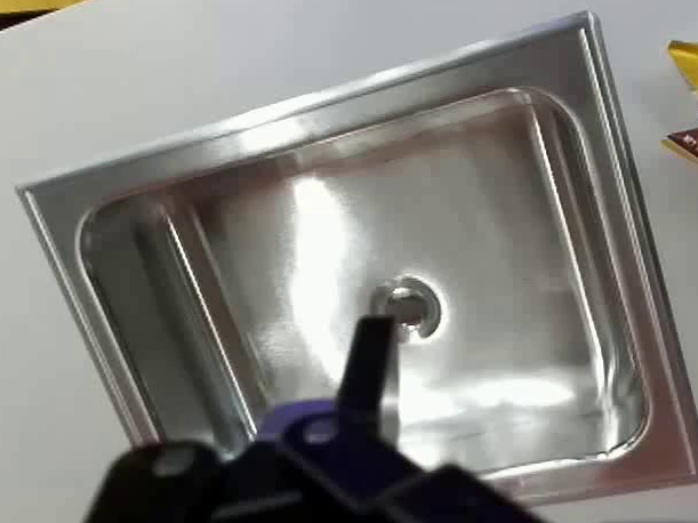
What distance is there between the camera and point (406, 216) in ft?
2.319

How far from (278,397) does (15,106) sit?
33.7 centimetres

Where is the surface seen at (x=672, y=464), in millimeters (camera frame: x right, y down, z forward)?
(253, 159, 630)

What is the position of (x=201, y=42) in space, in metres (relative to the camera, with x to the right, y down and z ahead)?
(-0.105, -0.160, 0.634)

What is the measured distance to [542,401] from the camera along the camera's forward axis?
0.719 meters

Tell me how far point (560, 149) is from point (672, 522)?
31.4cm

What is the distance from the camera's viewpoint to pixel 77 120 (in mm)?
686

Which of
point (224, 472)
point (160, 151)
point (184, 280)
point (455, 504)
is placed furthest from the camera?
point (184, 280)

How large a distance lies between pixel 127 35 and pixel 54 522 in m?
0.473

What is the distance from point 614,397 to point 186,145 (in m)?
0.396

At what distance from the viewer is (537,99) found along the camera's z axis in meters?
0.582

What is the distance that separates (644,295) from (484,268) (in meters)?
0.149

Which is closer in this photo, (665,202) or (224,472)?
(224,472)

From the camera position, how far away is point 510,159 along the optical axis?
25.77 inches

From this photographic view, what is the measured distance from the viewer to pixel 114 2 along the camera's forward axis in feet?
2.114

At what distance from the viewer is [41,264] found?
0.742m

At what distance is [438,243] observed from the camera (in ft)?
2.313

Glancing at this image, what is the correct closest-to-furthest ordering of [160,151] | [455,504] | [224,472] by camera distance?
[455,504]
[224,472]
[160,151]

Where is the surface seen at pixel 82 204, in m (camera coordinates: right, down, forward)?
(-0.204, -0.044, 0.689)

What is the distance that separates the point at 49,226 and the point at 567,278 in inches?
16.48

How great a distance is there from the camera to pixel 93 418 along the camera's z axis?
784 millimetres

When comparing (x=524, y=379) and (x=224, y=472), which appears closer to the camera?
(x=224, y=472)
